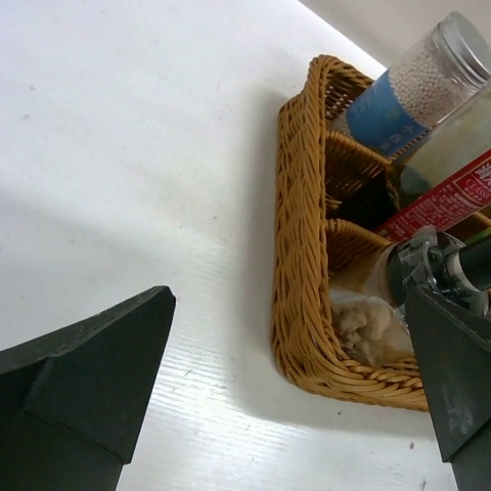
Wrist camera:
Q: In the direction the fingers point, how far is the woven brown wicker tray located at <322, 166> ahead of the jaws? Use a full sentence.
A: Along the tool axis, the woven brown wicker tray located at <322, 166> sits beyond the tool tip by 14.8 cm.
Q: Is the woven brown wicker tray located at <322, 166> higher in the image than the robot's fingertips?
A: Yes.
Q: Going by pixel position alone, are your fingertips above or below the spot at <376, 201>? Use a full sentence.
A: In the image, the fingertips are below the spot at <376, 201>.
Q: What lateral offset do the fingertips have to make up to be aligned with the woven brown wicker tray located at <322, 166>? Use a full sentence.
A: With respect to the gripper tips, the lateral displacement of the woven brown wicker tray located at <322, 166> is 2.1 cm to the right.
